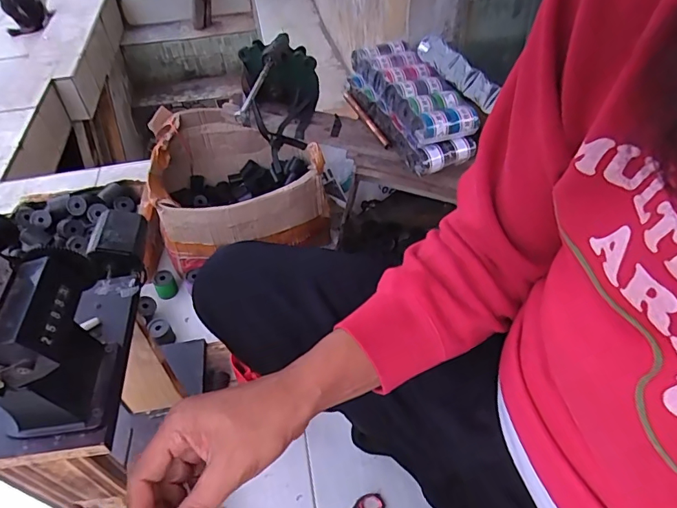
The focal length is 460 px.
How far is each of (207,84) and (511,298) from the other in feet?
7.986

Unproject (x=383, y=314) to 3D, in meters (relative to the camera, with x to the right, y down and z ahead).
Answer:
(0.039, 0.053, 0.413)

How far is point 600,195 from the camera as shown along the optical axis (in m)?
0.277

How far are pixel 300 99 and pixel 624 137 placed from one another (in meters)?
0.617

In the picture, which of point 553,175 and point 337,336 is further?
point 337,336

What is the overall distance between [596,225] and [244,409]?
0.268m

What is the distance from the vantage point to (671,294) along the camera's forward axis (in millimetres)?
243

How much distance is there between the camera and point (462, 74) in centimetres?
76.4

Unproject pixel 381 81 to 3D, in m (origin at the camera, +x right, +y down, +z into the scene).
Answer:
(0.071, -0.292, 0.777)

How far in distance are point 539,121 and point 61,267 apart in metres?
0.384

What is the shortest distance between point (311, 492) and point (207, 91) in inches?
88.36

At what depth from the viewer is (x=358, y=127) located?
81.2cm

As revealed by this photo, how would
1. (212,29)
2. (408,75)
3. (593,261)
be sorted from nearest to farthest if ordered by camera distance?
(593,261) → (408,75) → (212,29)

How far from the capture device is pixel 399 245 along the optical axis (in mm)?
1034

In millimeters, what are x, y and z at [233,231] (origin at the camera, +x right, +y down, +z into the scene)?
(-209, -45, 896)

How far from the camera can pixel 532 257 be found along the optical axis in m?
0.417

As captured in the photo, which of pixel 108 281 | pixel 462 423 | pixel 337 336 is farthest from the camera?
pixel 108 281

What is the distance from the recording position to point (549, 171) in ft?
1.044

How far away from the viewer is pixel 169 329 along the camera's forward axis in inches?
35.46

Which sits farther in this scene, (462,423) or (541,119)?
(462,423)

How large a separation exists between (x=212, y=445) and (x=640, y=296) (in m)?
0.293

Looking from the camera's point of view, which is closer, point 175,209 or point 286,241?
point 175,209

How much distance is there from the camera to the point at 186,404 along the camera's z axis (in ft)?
1.156
